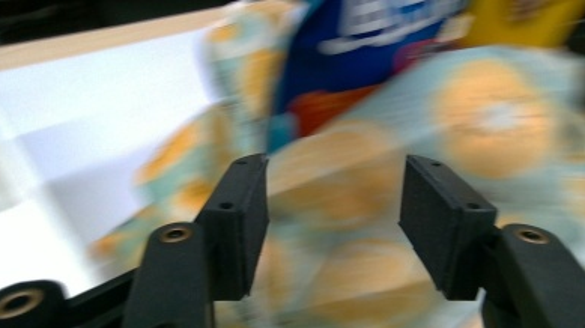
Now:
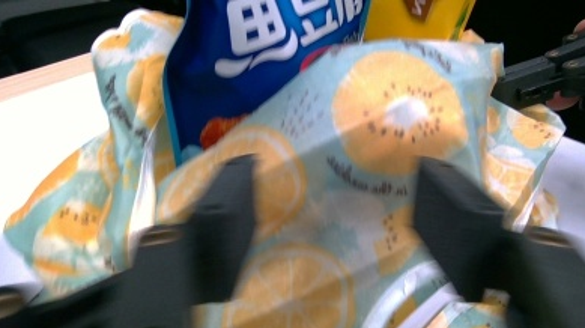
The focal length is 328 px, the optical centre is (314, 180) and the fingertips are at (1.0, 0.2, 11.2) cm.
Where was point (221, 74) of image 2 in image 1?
[322, 52]
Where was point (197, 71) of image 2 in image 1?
[301, 47]
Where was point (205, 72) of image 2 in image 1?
[308, 49]
